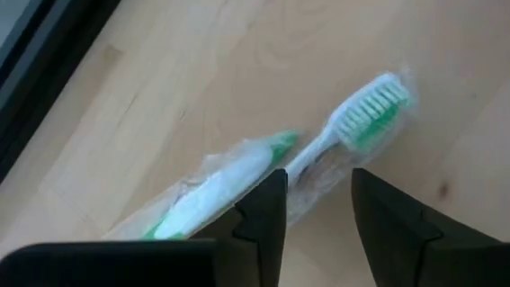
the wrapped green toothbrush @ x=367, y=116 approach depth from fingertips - 0.5cm
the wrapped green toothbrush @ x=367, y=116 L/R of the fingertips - right
